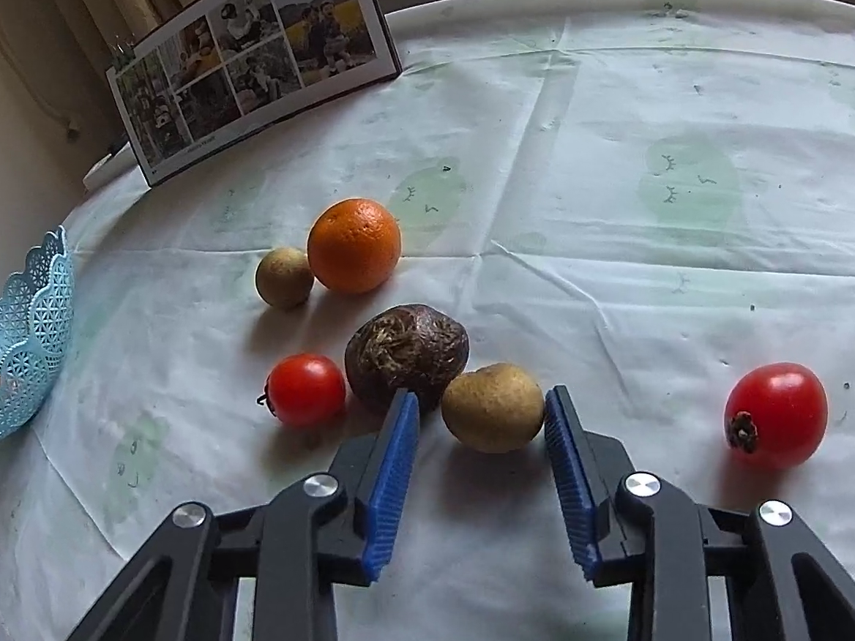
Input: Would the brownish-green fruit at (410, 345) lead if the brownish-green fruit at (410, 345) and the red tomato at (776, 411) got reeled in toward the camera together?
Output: No
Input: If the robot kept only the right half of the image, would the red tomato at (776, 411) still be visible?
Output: Yes
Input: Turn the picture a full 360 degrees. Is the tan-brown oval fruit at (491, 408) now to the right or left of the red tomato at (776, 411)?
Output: Left
